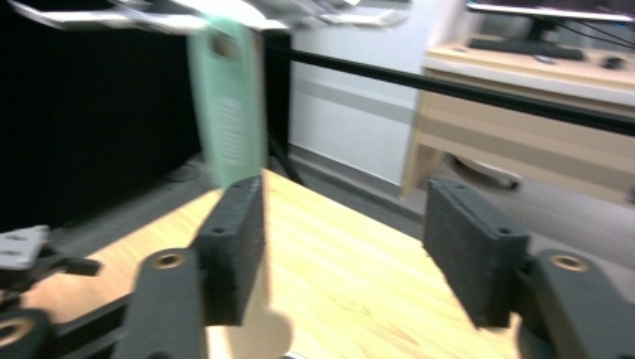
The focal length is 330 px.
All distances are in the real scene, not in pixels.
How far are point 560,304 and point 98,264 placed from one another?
52.3 cm

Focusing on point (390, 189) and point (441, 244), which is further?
point (390, 189)

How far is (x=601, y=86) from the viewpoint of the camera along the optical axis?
3.359ft

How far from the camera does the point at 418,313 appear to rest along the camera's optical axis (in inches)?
18.16

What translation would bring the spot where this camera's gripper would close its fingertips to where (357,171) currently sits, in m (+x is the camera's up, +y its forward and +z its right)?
(0.050, 1.689, 0.213)

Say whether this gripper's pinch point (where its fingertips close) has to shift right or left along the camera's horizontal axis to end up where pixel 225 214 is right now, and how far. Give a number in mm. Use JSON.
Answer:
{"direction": "left", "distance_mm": 31}

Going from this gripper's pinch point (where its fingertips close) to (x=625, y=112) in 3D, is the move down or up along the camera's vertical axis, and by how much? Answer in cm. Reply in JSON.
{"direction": "up", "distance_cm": 21.3}

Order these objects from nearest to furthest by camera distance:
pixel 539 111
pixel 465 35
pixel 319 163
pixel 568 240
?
1. pixel 539 111
2. pixel 568 240
3. pixel 465 35
4. pixel 319 163

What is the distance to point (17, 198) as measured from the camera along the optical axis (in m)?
1.244

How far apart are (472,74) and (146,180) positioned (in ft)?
5.222

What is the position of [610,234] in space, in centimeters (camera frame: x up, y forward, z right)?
(-25.6, 150.4, 136.5)

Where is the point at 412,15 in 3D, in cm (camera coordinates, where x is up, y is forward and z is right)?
(65.1, 128.7, 38.0)

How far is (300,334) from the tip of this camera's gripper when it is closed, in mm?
377

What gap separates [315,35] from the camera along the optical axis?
1.588m

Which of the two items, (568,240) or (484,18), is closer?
(568,240)

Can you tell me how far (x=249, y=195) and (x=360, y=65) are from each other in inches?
48.08

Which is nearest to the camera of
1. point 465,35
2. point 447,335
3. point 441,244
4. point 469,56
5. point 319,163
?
point 441,244

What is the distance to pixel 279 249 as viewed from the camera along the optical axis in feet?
1.839

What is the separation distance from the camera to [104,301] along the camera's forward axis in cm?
46.2

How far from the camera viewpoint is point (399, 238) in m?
0.591

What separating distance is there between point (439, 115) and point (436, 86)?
408 millimetres

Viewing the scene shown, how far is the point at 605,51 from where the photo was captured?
137.1 centimetres

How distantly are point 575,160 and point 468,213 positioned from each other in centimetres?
144.2

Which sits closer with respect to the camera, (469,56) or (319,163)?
(469,56)

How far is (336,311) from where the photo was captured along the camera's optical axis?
0.461 metres

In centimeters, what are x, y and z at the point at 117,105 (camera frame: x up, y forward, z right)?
(32.3, 141.4, -87.1)

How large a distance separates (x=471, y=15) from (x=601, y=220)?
120.0 cm
